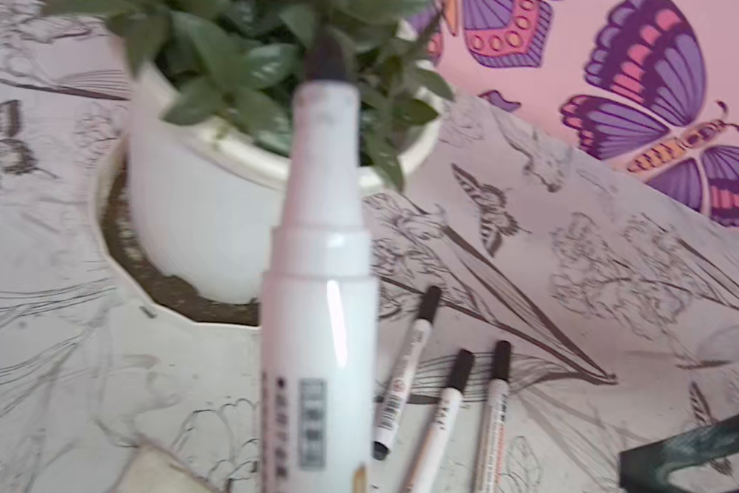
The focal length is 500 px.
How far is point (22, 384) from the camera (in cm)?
26.2
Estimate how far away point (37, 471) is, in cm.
24.7
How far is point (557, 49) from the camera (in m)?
0.510
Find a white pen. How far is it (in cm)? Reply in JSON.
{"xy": [319, 361], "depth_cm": 5.4}
